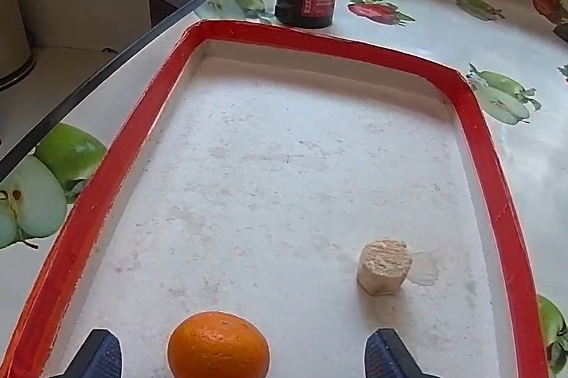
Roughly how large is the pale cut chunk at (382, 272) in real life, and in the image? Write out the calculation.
Physical size ≈ 2.6 cm
Opposite edges: (378, 295), (390, 238)
Apparent size = √((390 − 378)² + (295 − 238)²) = 58 px
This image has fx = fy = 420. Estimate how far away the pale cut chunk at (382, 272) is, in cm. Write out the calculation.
Depth = focal length × physical size ÷ apparent size = 420 × 2.6 ÷ 58 = 18.8 cm
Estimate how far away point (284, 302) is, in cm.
18.3
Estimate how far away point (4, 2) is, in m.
1.459
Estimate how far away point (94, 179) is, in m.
0.184
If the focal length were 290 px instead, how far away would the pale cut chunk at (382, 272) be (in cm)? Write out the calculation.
Depth = focal length × physical size ÷ apparent size = 290 × 2.6 ÷ 58 = 13.0 cm
